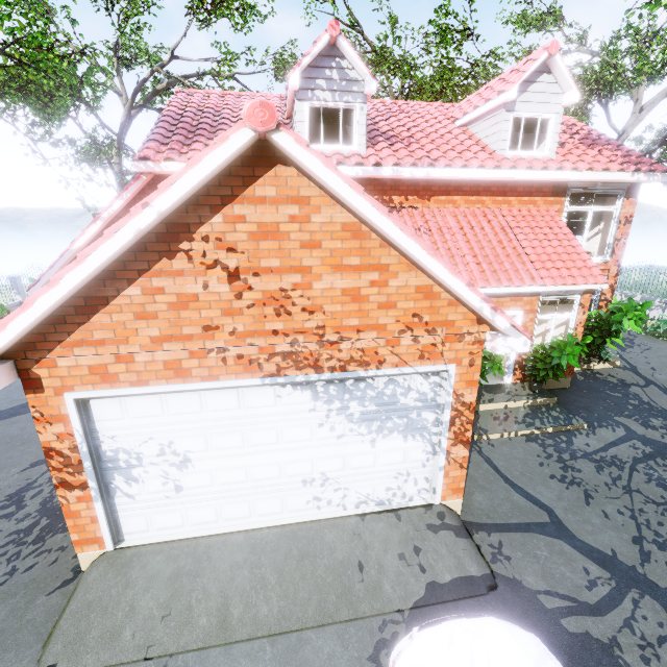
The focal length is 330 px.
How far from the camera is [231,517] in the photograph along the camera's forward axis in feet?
17.1

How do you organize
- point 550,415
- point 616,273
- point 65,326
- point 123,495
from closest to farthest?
1. point 65,326
2. point 123,495
3. point 550,415
4. point 616,273

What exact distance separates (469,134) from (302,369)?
11.0 meters

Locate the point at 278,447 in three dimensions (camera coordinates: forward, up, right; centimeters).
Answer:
(496, -170, -81)

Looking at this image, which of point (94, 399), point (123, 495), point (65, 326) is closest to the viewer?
point (65, 326)

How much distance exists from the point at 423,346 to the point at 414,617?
11.6 feet

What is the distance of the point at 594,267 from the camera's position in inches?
369

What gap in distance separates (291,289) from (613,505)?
6.92 m

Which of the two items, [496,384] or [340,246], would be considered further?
[496,384]

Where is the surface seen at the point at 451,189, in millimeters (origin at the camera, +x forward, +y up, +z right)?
(10070, 4359, 3572)

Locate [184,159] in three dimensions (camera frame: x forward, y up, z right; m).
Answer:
(8.15, 4.24, -3.63)

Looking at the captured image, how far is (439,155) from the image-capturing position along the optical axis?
31.1ft

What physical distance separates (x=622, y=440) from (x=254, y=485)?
8.47m

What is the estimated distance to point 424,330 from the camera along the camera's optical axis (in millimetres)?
4660

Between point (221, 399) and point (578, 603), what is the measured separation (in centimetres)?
553

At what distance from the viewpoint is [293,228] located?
3.97 meters

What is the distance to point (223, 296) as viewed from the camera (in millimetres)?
4074

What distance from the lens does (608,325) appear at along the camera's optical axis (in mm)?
10930

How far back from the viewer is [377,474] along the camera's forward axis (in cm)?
542

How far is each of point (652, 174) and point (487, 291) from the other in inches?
285

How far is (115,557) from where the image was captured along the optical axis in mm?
4785

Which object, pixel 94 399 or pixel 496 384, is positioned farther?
pixel 496 384
